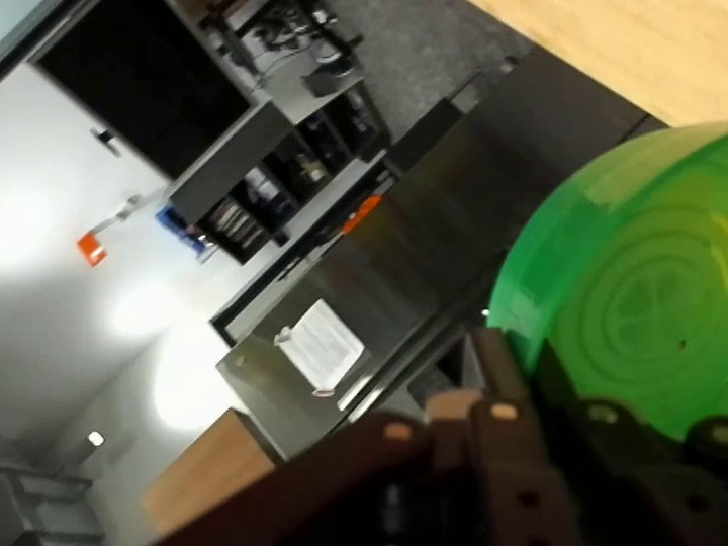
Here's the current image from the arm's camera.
- How far does the green bowl at (669, 288) lie from the point of view of this shot?
- 19cm.
- Which has the larger distance to the camera, pixel (530, 474) or pixel (2, 141)?
- Pixel (2, 141).
- Judge whether pixel (142, 94) lies more than 210cm away from the camera. Yes or no?
- Yes.
